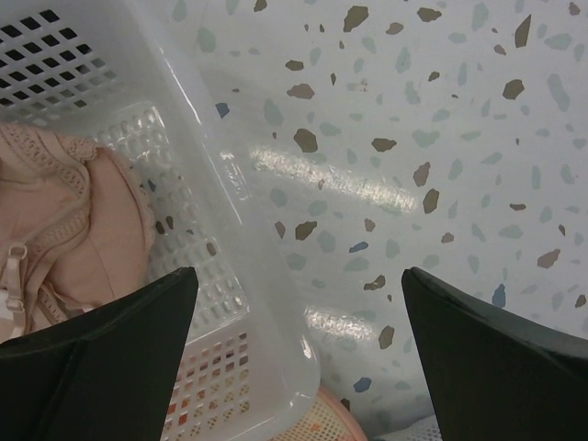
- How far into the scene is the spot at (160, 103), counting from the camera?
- From where the picture was taken, the spot at (160, 103) is about 0.273 m away.
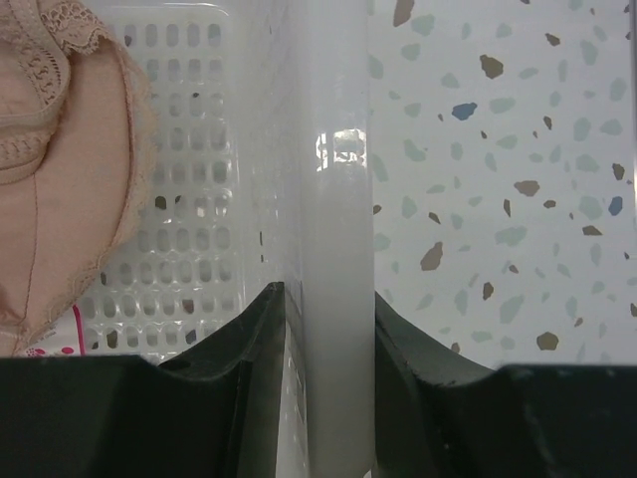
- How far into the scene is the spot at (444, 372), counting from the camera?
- From where the picture was taken, the spot at (444, 372) is about 0.068 m away.
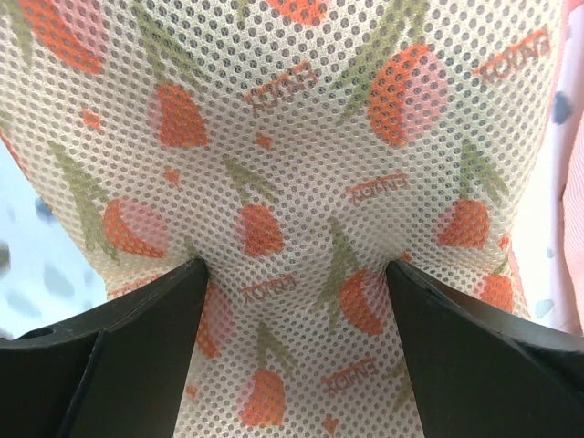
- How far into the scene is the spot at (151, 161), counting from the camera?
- From where the picture was taken, the spot at (151, 161) is about 0.117 m away.
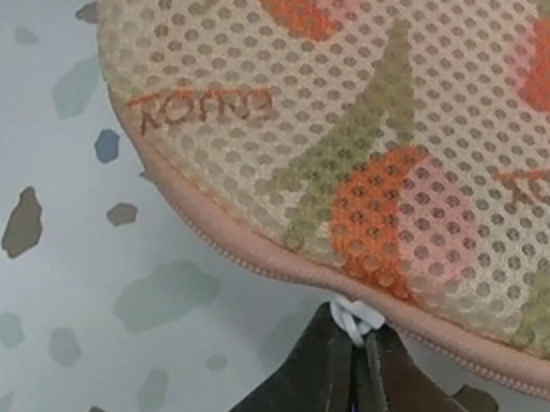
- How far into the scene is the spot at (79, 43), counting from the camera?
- From where the picture was taken, the spot at (79, 43) is about 0.233 m away.
